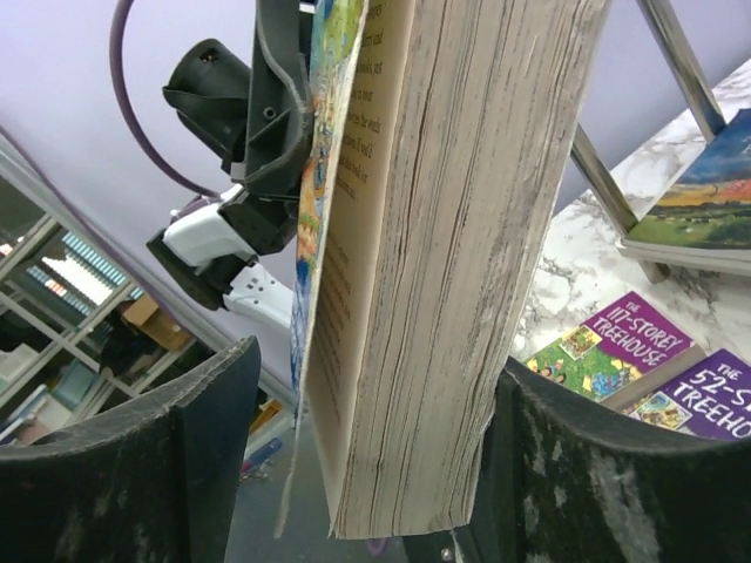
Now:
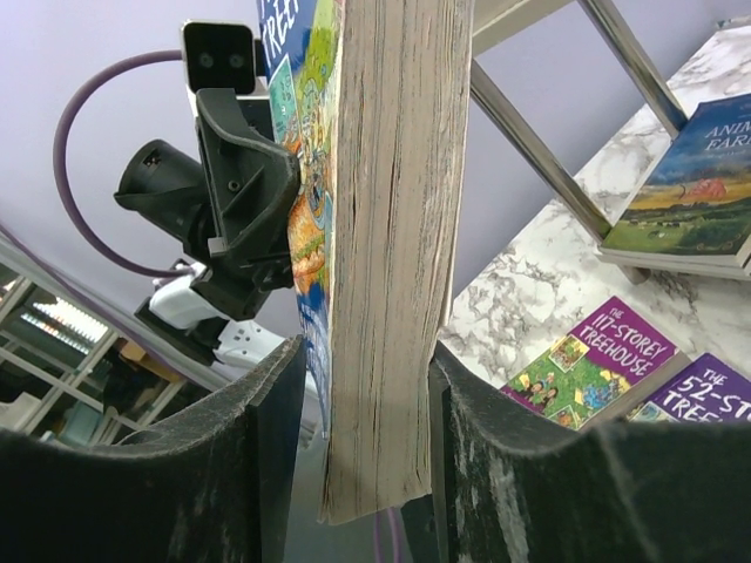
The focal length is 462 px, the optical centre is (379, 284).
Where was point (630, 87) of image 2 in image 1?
[669, 95]
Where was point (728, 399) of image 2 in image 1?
[740, 393]
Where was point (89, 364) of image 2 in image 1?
[91, 323]
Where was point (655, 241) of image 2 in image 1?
[682, 235]
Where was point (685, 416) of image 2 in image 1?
[695, 407]
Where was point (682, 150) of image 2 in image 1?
[717, 152]
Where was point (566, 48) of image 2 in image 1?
[607, 51]
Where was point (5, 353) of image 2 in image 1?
[9, 302]
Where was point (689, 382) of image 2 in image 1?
[702, 376]
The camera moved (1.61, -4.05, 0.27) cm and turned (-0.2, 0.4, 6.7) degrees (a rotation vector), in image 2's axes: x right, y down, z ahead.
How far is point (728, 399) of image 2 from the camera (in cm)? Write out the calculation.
In image 1: (740, 393)
Lens distortion: small
Without the rotation = (740, 393) rotated by (0.2, -0.4, -6.7) degrees = (745, 348)
Disparity in y = 348 - 399 = -51 px
Pixels from centre = 348 - 284 = 64 px
Depth = (focal length * move down - pixels from centre * move ahead) / disparity = (462 * (-4.05) - 64 * 0.27) / (-51) = (-1871.1 - 17.28) / (-51) = -1888.38 / (-51) = 37.0 cm
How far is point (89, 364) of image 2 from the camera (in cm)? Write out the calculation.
In image 1: (91, 323)
Lens distortion: small
Without the rotation = (91, 323) rotated by (0.2, -0.4, -6.7) degrees = (93, 355)
Disparity in y = 355 - 364 = -9 px, too small to triangulate
Estimated depth: about 232.7 cm
